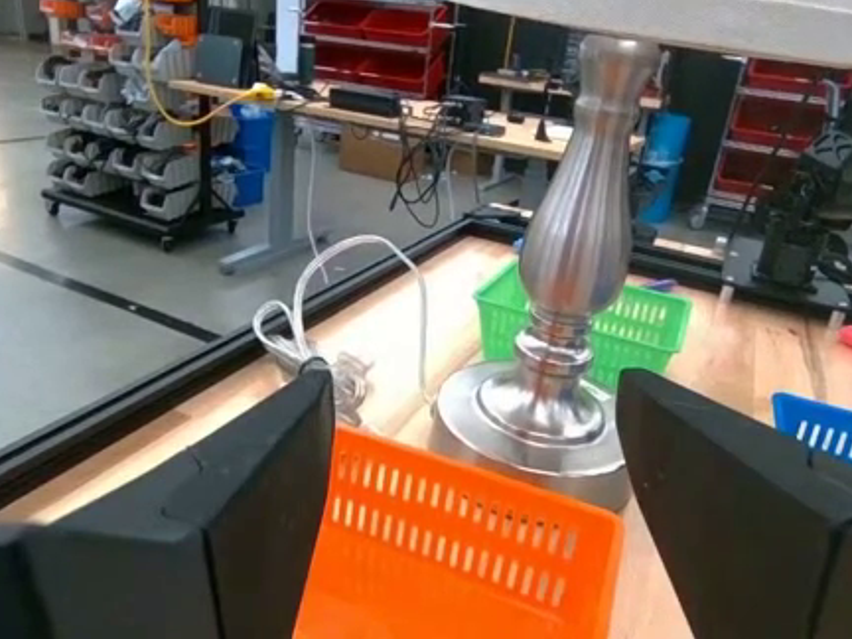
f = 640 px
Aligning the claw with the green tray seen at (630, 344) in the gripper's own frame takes 5.2 inches right and 5.0 inches down.
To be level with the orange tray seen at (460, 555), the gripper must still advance 5.6 inches.
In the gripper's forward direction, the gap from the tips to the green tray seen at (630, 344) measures 12.0 inches.
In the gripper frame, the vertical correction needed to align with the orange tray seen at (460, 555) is 6.3 inches down.
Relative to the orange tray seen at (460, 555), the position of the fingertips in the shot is higher.
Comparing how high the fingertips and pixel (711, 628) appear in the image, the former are higher.
